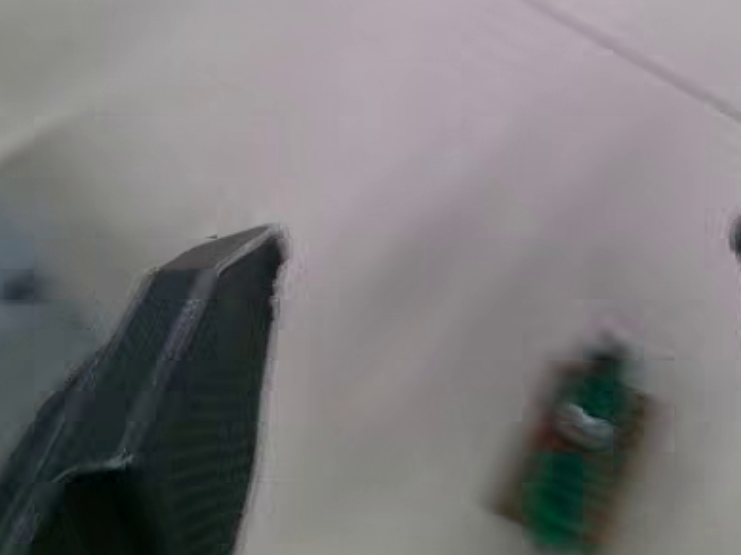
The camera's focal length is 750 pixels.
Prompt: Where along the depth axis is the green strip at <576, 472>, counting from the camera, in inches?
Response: Somewhere near 6.0 in.

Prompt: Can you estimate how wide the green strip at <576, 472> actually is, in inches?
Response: Approximately 0.8 in.

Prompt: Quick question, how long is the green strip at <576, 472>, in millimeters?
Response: 46 mm, roughly.

